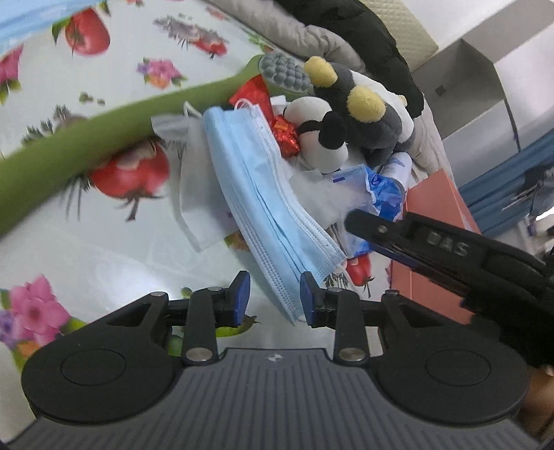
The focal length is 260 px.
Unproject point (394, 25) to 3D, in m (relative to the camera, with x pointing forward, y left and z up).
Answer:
(1.327, -0.850, 1.382)

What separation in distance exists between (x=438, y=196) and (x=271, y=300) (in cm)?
32.3

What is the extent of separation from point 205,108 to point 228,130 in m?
0.055

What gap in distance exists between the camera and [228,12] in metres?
0.399

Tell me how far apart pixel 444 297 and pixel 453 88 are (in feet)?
7.613

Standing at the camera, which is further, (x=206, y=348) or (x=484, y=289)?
(x=484, y=289)

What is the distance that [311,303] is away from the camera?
0.104m

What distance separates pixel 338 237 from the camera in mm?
290

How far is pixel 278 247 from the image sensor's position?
0.202m

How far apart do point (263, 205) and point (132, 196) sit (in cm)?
10.3

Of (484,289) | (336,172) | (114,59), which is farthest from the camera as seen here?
(336,172)

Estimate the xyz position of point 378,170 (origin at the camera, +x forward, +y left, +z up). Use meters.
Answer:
(0.461, -0.195, 0.091)

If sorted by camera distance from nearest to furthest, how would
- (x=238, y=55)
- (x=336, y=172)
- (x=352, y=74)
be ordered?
(x=336, y=172)
(x=238, y=55)
(x=352, y=74)

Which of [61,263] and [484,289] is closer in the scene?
[484,289]

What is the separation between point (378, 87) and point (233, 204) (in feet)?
1.135

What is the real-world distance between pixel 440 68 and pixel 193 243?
2329 mm

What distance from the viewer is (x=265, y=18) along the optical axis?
1.396 feet

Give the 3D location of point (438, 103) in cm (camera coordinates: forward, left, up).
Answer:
(177.6, -141.4, 99.8)

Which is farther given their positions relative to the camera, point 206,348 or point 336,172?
point 336,172

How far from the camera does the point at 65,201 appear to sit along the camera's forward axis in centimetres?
12.3

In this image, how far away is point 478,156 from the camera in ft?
5.670

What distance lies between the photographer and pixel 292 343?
0.186 metres

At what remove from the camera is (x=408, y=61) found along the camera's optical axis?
154.8 cm
